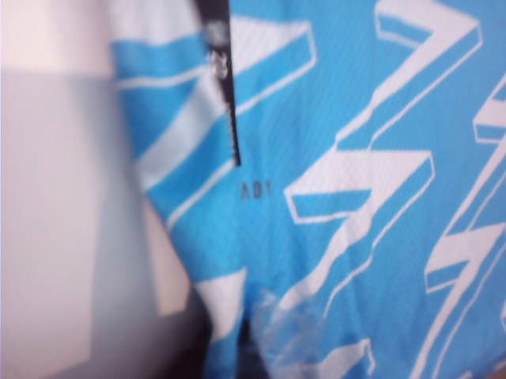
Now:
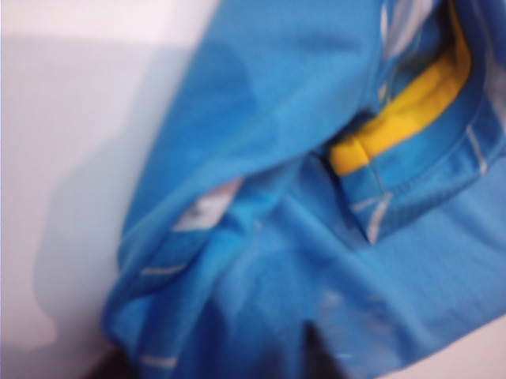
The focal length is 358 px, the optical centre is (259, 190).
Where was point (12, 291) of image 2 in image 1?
out of view
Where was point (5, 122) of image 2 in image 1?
out of view
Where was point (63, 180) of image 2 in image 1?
out of view
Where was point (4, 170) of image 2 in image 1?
out of view
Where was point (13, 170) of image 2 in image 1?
out of view
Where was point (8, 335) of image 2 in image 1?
out of view
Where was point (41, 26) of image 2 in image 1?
out of view
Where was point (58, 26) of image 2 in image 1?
out of view
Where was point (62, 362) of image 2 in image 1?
out of view
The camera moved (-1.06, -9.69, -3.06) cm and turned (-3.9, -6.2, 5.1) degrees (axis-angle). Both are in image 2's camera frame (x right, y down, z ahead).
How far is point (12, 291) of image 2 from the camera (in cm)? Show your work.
In image 1: out of view, so can't triangulate
Depth by eye: about 9.6 cm
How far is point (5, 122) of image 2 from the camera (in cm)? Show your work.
In image 1: out of view, so can't triangulate
Depth by eye: about 9.4 cm
